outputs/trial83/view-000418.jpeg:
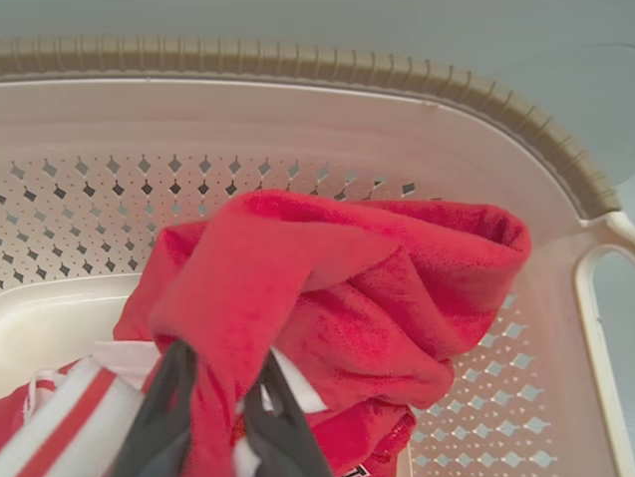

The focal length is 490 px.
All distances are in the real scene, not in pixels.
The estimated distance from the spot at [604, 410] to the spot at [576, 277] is four centimetres.
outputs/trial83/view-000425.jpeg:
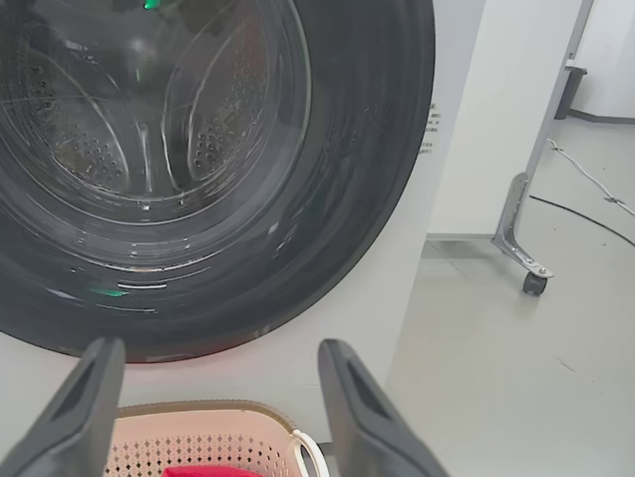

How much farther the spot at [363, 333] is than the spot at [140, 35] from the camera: fourteen centimetres.
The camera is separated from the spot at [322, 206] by forty-four centimetres.
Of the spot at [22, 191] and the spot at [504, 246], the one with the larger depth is the spot at [504, 246].
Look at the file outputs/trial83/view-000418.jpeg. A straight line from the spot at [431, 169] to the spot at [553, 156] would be four centimetres long.
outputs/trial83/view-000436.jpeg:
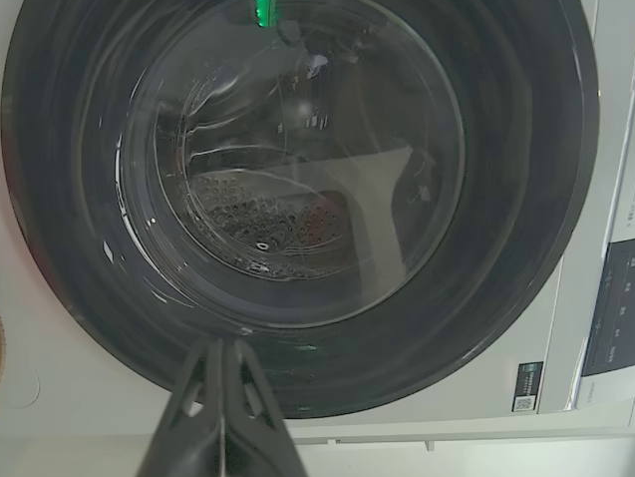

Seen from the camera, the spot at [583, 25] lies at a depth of thirty-eight centimetres.
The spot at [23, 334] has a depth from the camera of forty-six centimetres.
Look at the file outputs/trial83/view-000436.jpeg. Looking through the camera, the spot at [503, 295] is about forty-five centimetres away.
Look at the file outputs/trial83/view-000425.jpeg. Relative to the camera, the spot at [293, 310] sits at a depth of forty-seven centimetres.
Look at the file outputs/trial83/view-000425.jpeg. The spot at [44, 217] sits forty-one centimetres from the camera.
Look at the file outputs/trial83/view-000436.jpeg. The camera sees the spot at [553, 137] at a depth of forty-one centimetres.
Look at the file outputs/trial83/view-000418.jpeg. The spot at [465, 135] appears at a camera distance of seventeen centimetres.
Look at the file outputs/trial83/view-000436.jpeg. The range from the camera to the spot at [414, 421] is fifty-two centimetres.
